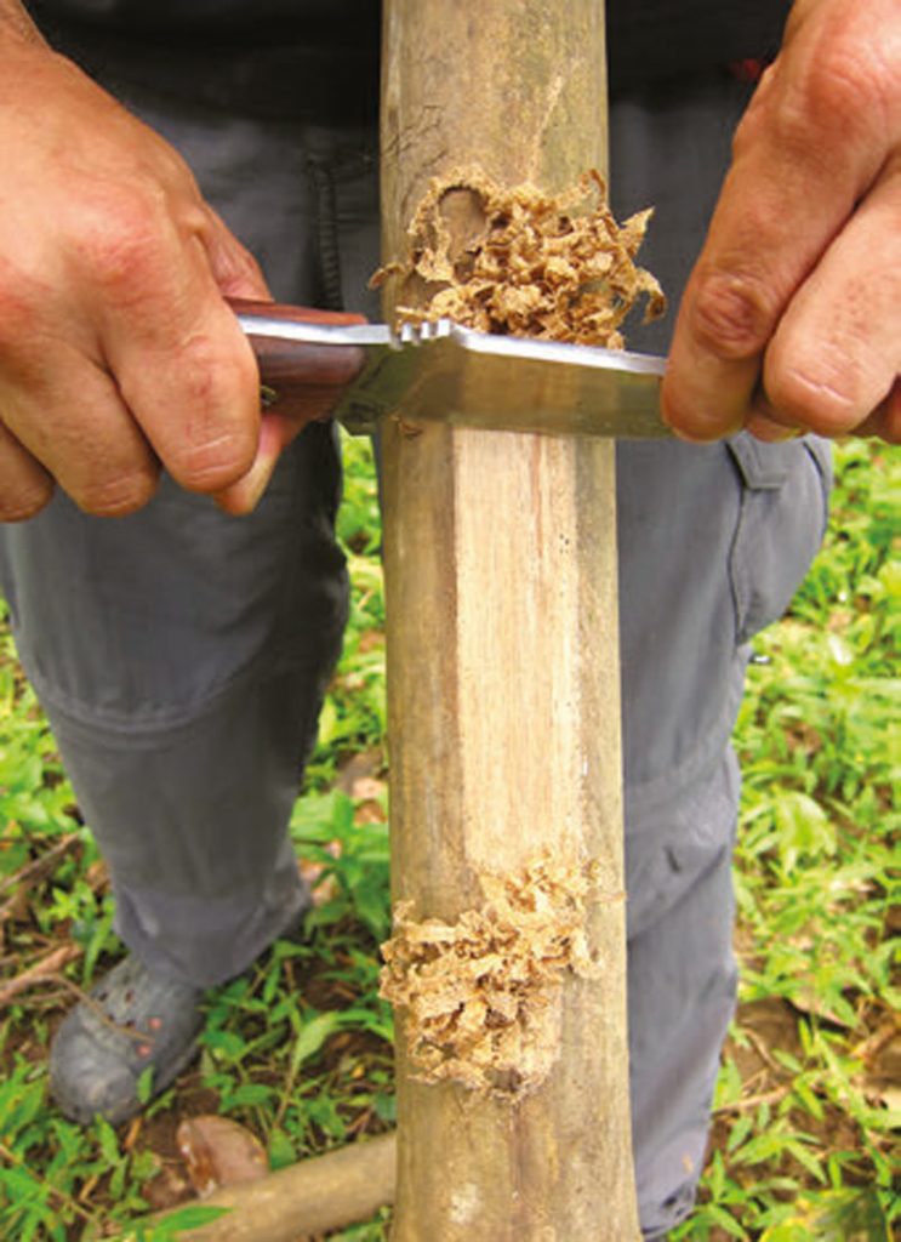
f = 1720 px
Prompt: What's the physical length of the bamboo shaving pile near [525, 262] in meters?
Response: 0.108

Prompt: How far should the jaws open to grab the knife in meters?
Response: 0.035

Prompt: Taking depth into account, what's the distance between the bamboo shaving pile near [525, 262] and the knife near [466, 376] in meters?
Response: 0.059

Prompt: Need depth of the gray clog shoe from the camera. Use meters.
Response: 1.150

